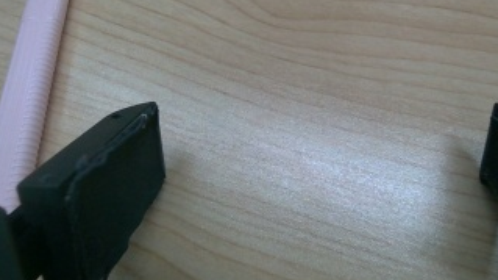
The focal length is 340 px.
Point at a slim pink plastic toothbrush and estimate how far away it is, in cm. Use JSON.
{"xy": [10, 160], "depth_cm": 9.5}
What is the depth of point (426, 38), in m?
0.120
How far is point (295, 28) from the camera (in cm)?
12.2
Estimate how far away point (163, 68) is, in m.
0.115
